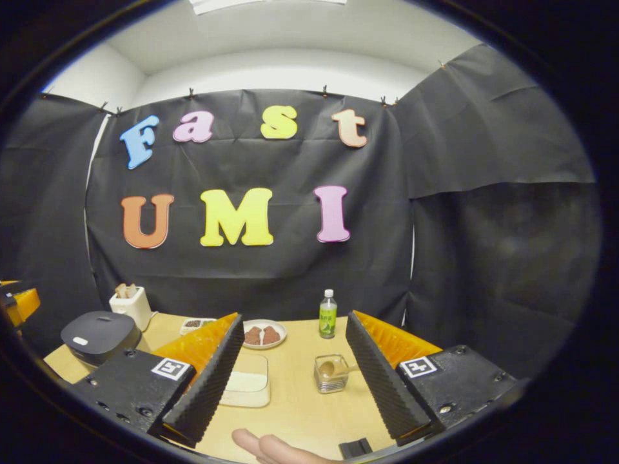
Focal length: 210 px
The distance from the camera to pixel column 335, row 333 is 719mm.
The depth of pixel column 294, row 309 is 982mm.
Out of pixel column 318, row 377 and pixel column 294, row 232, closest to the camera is pixel column 318, row 377.
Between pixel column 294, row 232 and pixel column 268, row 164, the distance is 423mm.
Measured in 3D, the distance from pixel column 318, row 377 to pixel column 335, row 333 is 346mm.
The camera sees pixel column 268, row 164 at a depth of 999mm.
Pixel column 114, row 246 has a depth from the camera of 661mm.
